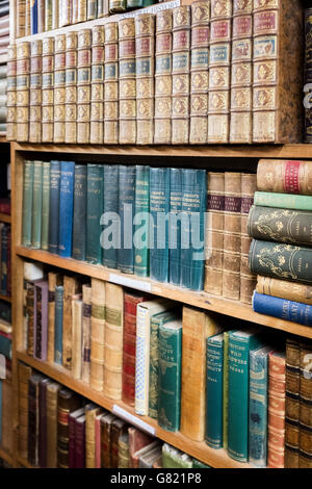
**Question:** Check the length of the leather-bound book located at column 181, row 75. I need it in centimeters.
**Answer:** 21.9 centimeters

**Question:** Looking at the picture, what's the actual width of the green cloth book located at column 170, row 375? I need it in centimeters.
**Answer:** 3.5 centimeters

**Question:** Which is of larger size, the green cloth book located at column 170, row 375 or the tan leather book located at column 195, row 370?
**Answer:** the tan leather book

